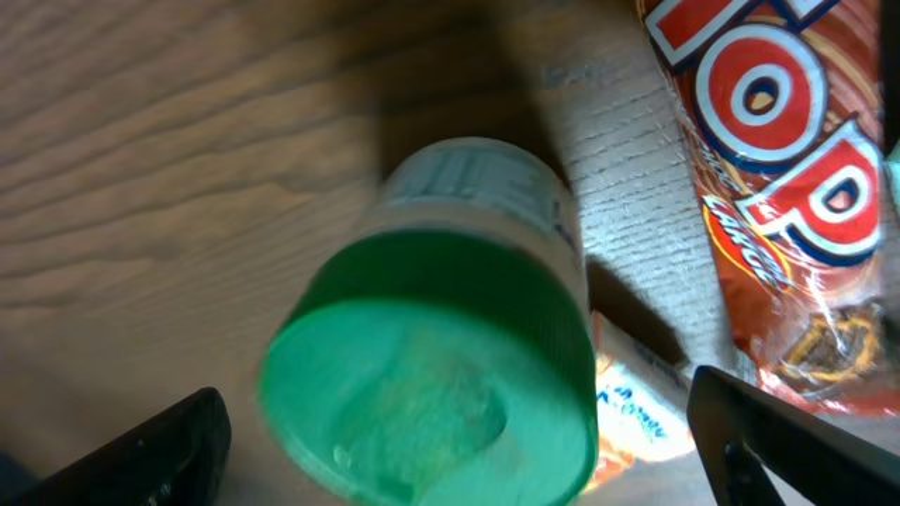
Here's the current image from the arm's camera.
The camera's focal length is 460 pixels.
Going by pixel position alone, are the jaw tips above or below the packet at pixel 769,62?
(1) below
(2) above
(1) below
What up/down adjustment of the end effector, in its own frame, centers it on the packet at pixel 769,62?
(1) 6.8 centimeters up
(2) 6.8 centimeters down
(1) 6.8 centimeters up
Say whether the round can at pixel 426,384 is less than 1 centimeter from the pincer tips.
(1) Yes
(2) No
(2) No
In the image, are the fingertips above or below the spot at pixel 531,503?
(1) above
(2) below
(1) above
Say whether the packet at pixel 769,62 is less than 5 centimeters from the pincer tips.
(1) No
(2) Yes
(1) No
